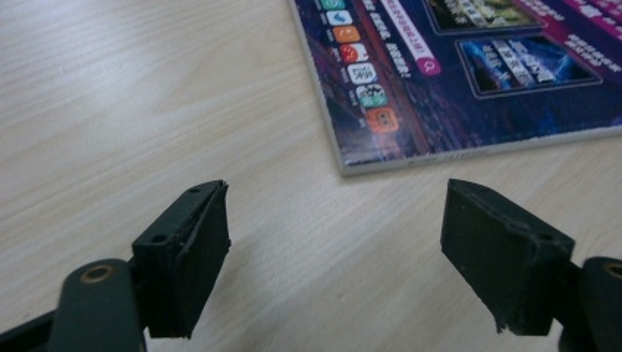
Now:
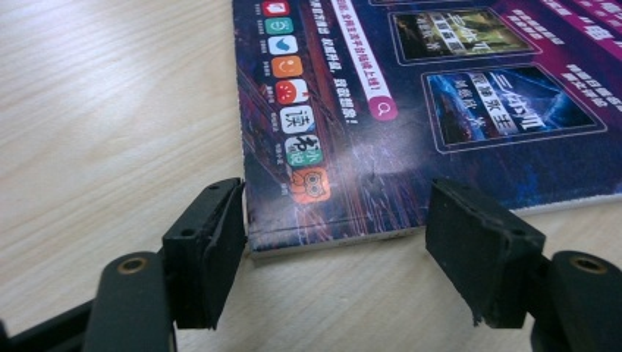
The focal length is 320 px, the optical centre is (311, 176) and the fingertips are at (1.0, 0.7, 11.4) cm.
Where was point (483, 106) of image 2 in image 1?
[506, 65]
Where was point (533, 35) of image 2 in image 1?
[539, 13]
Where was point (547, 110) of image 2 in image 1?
[556, 68]
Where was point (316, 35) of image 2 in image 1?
[365, 11]
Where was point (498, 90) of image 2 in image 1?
[516, 53]
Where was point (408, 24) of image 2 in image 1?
[438, 2]
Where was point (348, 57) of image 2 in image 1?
[394, 28]
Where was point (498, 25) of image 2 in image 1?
[510, 4]
